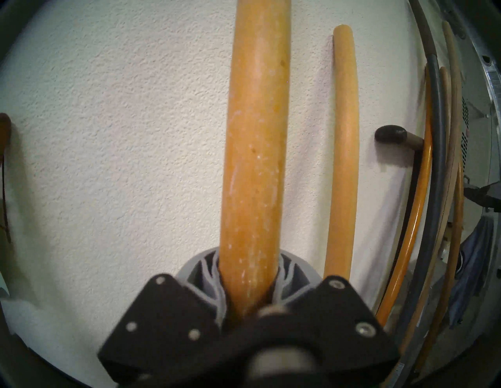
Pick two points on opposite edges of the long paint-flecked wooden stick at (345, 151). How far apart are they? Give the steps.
True size: about 2.9 cm
Edge pixels: (334, 151), (358, 152)
Size in the image = sqrt((358 - 334)^2 + (152 - 151)^2) = 24 px
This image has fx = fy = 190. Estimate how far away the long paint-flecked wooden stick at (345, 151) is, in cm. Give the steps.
Distance = focal length * true size / size in the image = 190 * 2.9 / 24 = 23.0 cm
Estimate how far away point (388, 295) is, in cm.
30.9
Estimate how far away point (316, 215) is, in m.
0.321
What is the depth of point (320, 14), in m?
0.240
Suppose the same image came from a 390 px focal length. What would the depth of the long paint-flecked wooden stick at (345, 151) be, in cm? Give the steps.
Distance = focal length * true size / size in the image = 390 * 2.9 / 24 = 47.1 cm
